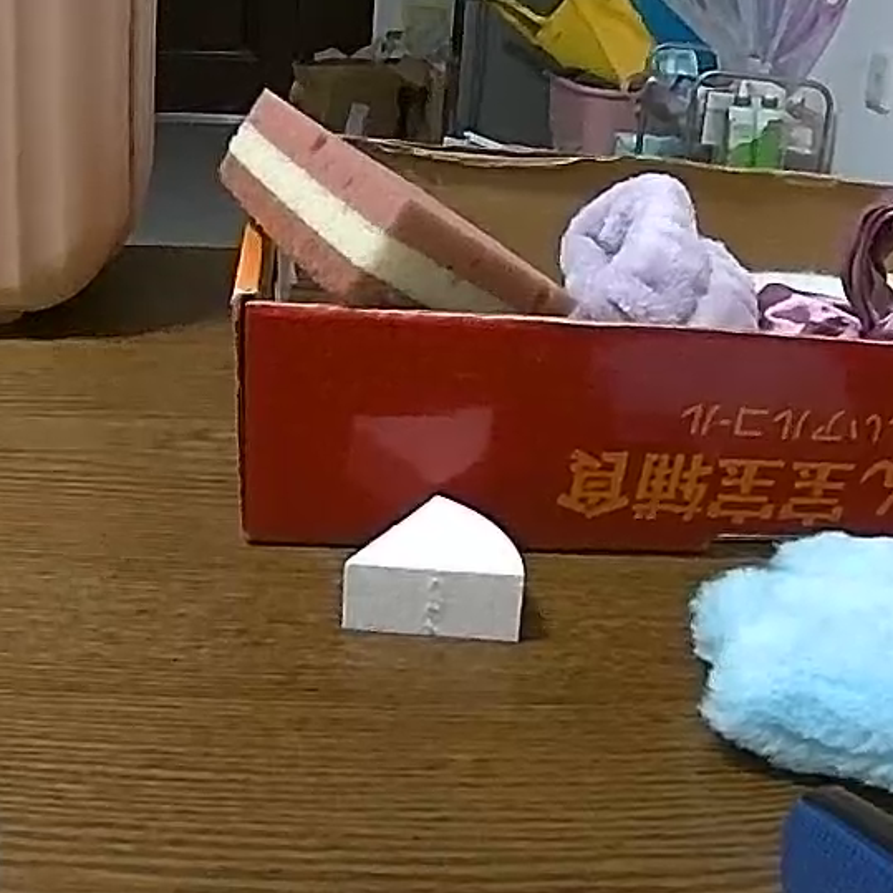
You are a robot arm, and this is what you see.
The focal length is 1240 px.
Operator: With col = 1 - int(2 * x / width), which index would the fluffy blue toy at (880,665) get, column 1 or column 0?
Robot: column 0
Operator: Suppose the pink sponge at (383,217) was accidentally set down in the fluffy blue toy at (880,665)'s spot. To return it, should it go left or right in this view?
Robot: left
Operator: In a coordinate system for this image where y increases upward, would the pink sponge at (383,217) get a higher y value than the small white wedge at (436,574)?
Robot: yes
